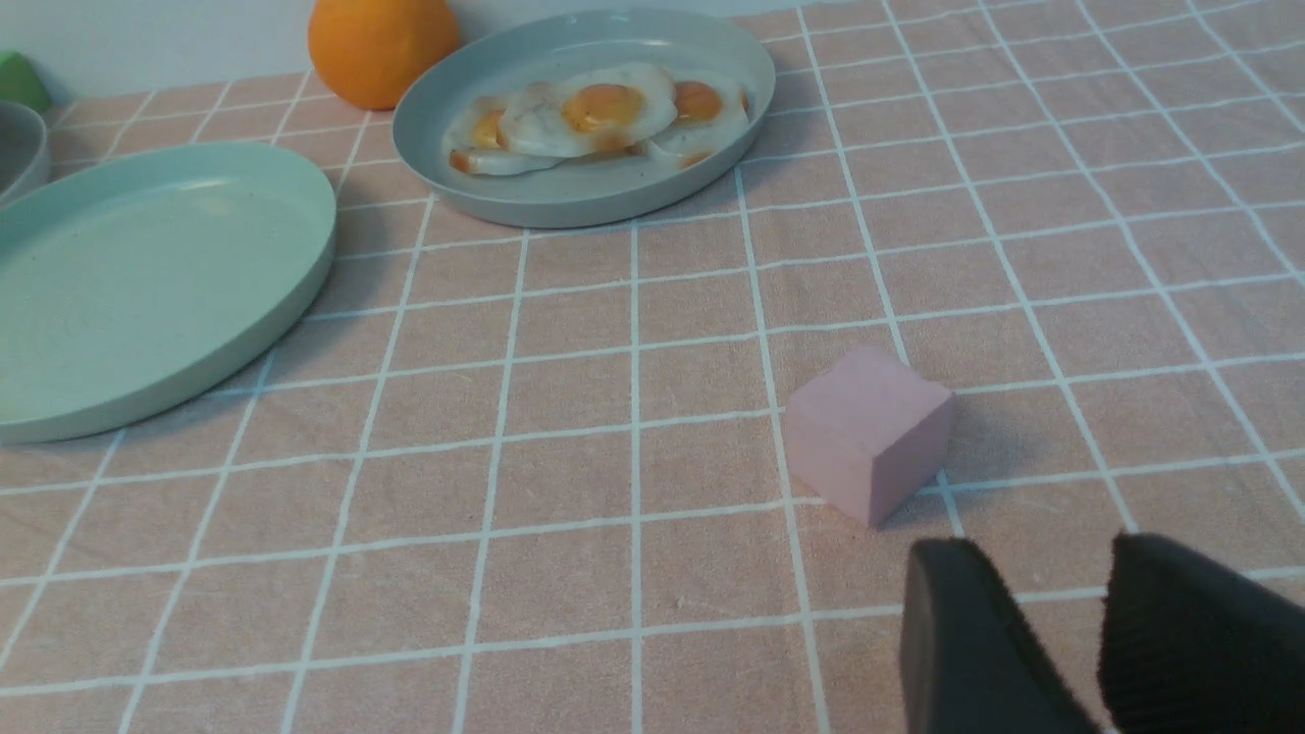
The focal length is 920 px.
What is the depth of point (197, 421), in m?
0.349
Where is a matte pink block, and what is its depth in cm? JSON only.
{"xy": [868, 416], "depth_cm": 26.3}
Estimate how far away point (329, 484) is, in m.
0.319
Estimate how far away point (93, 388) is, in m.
0.365
